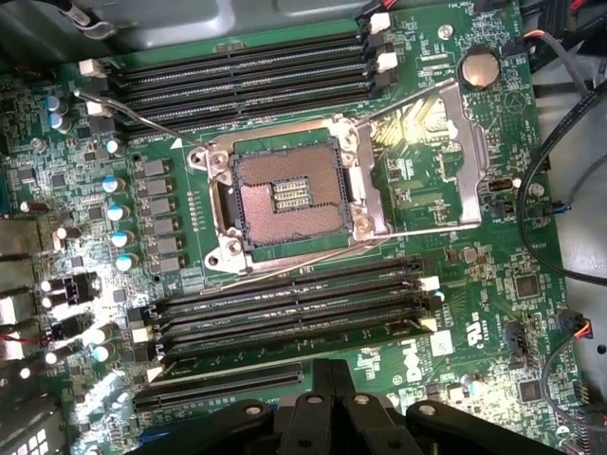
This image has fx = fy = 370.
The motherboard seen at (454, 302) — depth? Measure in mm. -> 208 millimeters.
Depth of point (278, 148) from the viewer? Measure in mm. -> 205 millimeters.
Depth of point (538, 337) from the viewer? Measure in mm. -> 208 millimeters.
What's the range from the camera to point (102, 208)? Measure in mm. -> 203 millimeters.
